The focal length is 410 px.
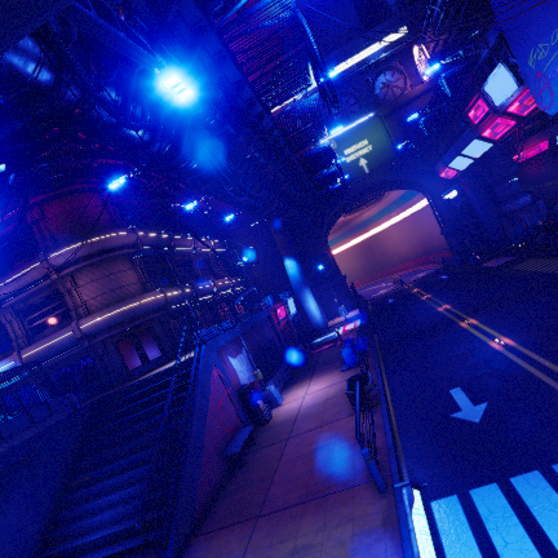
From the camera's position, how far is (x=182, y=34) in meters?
10.5

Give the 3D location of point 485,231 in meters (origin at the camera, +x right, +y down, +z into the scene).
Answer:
(21.37, -4.79, 43.82)

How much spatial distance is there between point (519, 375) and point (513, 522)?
670 centimetres

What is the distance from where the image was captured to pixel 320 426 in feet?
51.2

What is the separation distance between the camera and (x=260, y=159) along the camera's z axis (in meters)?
18.9

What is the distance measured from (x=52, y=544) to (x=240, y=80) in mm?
17155

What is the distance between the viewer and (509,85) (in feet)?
72.4

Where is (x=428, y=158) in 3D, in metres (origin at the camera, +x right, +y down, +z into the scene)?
(15.77, -12.69, 44.94)

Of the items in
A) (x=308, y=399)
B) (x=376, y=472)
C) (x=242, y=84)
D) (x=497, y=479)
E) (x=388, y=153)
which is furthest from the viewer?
(x=388, y=153)

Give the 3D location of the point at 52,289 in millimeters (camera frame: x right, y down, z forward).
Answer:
(-14638, 755, 26281)

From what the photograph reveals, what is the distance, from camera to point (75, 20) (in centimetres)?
364

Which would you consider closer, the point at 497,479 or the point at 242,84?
the point at 497,479

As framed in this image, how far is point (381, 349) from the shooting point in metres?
24.1

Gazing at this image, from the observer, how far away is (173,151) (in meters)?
12.3

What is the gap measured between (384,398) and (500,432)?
554 cm

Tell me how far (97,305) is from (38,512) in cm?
1364

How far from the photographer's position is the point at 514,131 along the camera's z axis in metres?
27.5

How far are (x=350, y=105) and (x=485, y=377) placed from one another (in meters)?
41.4

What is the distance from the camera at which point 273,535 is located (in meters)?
9.84

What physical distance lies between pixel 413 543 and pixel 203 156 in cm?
1130

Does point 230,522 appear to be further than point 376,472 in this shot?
Yes

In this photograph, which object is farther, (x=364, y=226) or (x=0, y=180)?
(x=364, y=226)

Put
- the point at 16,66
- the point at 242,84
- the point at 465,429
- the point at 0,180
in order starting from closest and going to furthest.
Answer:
the point at 16,66
the point at 465,429
the point at 242,84
the point at 0,180
